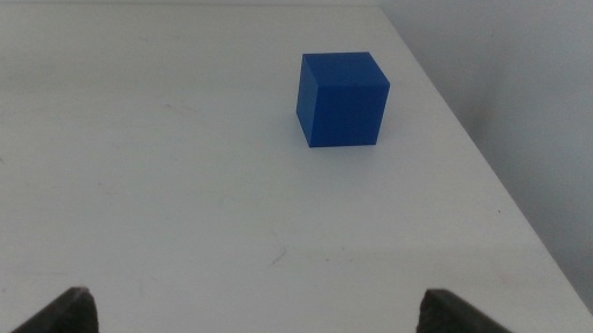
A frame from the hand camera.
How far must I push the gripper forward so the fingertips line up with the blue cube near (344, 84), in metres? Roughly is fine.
0.25

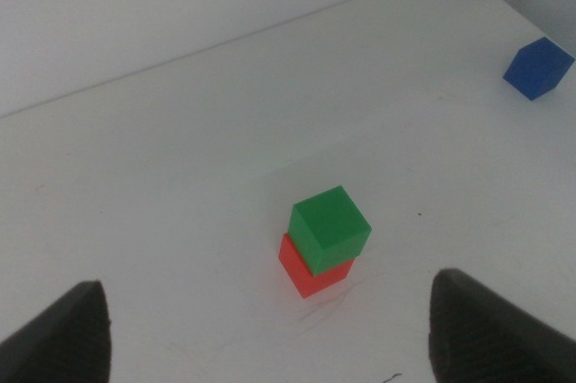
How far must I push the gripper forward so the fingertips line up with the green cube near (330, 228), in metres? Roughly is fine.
0.29

